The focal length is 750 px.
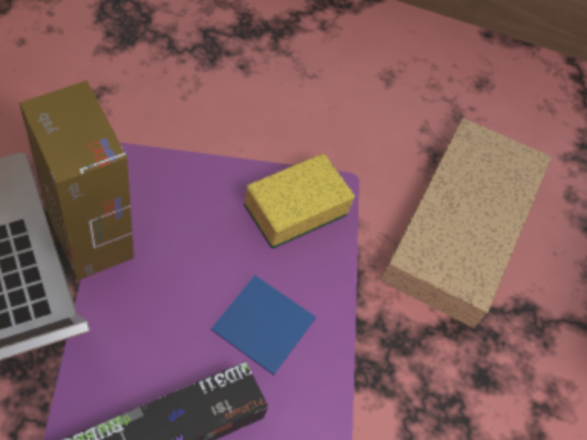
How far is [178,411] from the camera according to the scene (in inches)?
25.15

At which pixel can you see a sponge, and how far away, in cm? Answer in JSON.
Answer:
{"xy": [298, 200], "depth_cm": 76.8}

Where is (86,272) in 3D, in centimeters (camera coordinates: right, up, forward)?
(-20.3, -5.1, 72.0)

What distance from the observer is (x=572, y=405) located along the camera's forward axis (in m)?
0.745

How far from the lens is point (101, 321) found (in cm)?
71.0

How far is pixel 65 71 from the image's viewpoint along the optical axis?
0.858 m

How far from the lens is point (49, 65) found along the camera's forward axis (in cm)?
86.0

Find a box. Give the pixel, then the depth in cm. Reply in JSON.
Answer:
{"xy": [81, 177], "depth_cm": 58.6}

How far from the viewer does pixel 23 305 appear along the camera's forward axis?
69.2 centimetres

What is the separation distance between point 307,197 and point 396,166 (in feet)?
0.443

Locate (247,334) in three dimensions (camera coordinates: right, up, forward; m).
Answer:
(-0.045, -0.110, 0.723)

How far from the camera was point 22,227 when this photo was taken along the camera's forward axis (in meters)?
0.732

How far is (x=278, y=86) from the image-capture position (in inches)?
35.10
